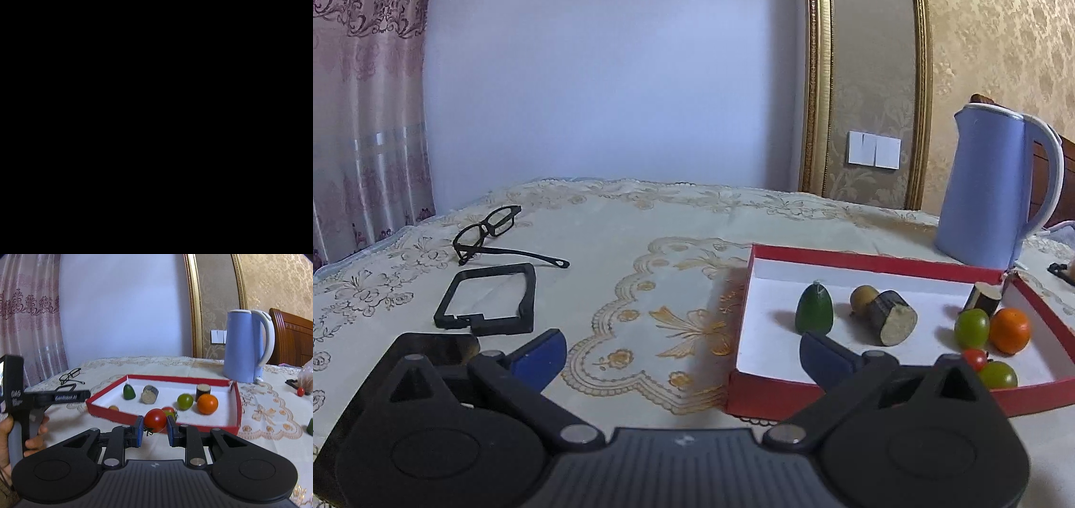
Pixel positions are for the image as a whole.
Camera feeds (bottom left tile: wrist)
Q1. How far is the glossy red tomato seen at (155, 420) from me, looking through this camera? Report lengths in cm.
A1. 13.2

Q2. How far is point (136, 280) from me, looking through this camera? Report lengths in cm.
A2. 92.0

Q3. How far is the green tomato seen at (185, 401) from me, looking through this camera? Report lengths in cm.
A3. 29.5

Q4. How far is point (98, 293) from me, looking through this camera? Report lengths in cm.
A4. 100.5

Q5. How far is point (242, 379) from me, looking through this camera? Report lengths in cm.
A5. 40.7

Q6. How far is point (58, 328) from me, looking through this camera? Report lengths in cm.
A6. 116.1

